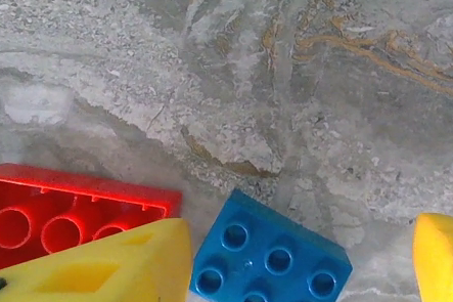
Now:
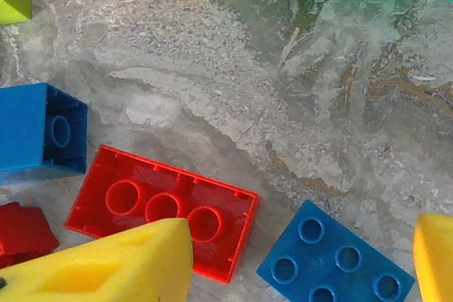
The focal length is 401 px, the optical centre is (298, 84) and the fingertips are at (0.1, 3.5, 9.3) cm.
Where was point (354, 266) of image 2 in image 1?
[285, 269]
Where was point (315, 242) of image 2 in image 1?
[240, 249]
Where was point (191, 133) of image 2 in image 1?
[91, 127]
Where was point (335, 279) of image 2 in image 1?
[269, 281]
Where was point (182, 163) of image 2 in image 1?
[86, 163]
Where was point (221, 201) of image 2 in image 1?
[129, 216]
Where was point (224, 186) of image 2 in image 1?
[128, 201]
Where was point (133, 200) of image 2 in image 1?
[24, 229]
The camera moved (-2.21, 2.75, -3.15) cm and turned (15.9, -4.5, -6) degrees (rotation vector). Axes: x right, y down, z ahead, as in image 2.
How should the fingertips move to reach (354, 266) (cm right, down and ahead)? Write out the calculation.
Same point in image 1: (285, 269)
Lens distortion: small
With the camera's turn undone = (285, 269) rotated by (-15.9, 4.5, 6) degrees = (288, 427)
Shift in y = 427 - 266 = 161 px
Pixels from centre = 427 - 84 = 343 px
Depth = (focal length * move down - pixels from centre * move ahead) / shift = (401 * 2.75 - 343 * (-3.15)) / 161 = (1102.75 - (-1080.45)) / 161 = 2183.2 / 161 = 13.6 cm
Right of the camera = (x - centre x) * depth / focal length = (354 - 298) * 13.6 / 401 = 1.9 cm
Down from the camera = (y - centre y) * depth / focal length = (266 - 84) * 13.6 / 401 = 6.2 cm
From the fingertips = (right, down, depth) - fingertips = (1.9, 6.2, 13.6) - (0.1, 3.5, 9.3) = (1.8, 2.7, 4.3) cm
Between the fingers? no
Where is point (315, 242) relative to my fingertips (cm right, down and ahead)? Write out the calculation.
Same point in image 1: (240, 249)
Lens distortion: small
With the camera's turn undone = (240, 249) rotated by (-15.9, 4.5, 6) degrees = (239, 390)
Shift in y = 390 - 242 = 148 px
Pixels from centre = 390 - 84 = 306 px
Depth = (focal length * move down - pixels from centre * move ahead) / shift = (401 * 2.75 - 306 * (-3.15)) / 148 = (1102.75 - (-963.9)) / 148 = 2066.65 / 148 = 14.0 cm
Right of the camera = (x - centre x) * depth / focal length = (315 - 298) * 14.0 / 401 = 0.6 cm
Down from the camera = (y - centre y) * depth / focal length = (242 - 84) * 14.0 / 401 = 5.5 cm
From the fingertips = (right, down, depth) - fingertips = (0.6, 5.5, 14.0) - (0.1, 3.5, 9.3) = (0.5, 2.0, 4.7) cm
Between the fingers? no
